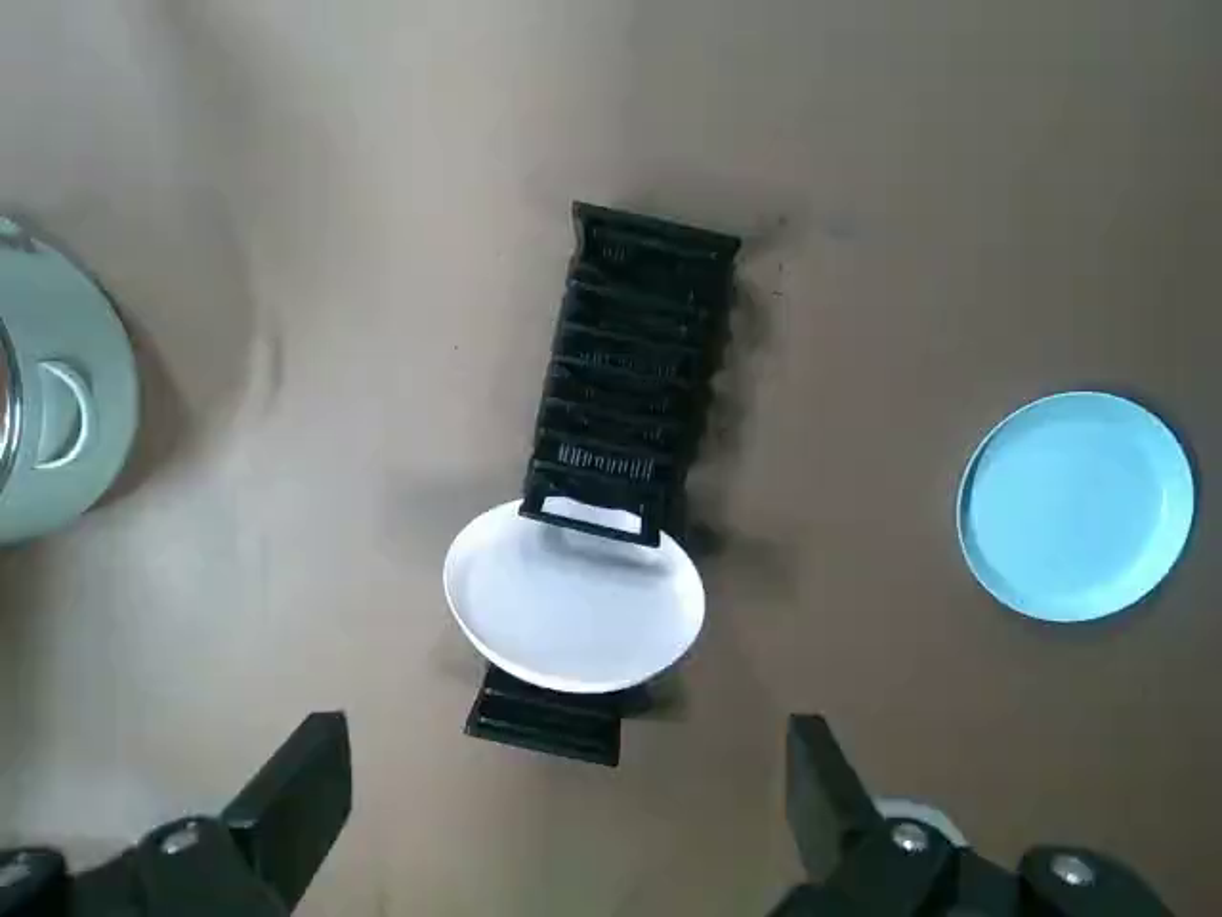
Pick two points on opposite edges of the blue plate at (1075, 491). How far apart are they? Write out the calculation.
Real size ~ 18.4 cm
Opposite edges: (1076, 392), (1076, 619)
Size in the image = 619 - 392 = 227 px
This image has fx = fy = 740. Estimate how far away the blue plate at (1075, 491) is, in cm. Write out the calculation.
Distance = focal length * real size / size in the image = 740 * 18.4 / 227 = 60.0 cm
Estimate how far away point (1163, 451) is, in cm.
57.5
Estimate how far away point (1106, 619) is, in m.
0.604
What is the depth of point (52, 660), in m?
0.637
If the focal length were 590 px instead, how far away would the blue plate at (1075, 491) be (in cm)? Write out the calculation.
Distance = focal length * real size / size in the image = 590 * 18.4 / 227 = 47.8 cm
